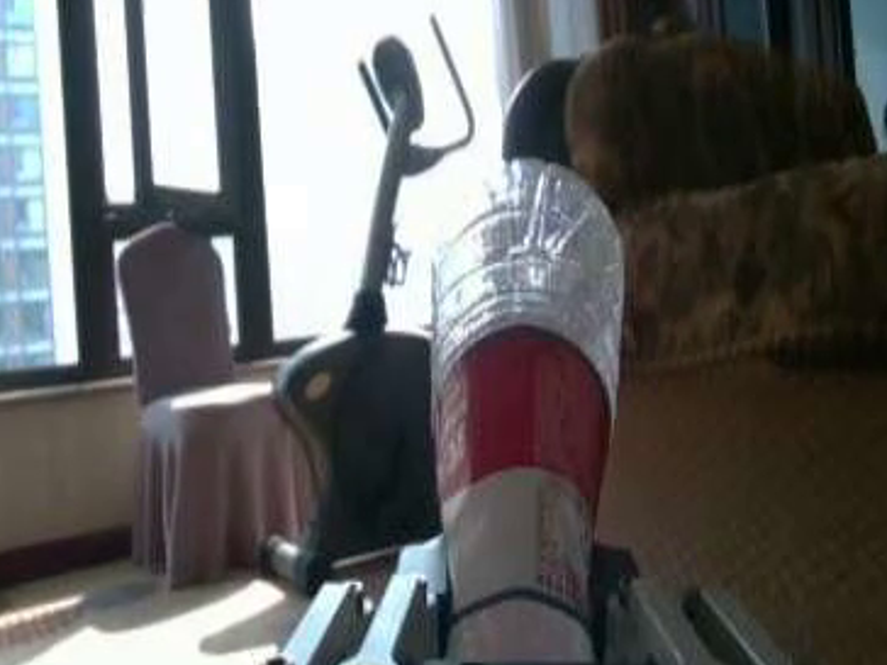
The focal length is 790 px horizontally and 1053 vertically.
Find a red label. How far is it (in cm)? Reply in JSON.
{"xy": [520, 405], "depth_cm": 18.9}
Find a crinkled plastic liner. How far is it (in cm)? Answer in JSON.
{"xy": [537, 259], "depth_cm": 21.8}
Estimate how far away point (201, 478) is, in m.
2.47
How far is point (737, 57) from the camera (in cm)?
183.4
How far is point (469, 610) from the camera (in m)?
0.17
